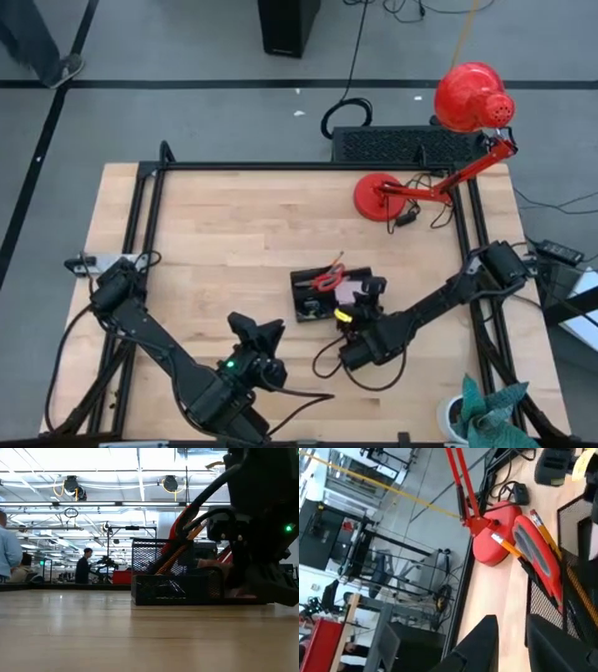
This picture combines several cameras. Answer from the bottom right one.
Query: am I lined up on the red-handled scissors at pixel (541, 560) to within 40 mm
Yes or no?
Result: no
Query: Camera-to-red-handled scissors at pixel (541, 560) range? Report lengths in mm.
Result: 293 mm
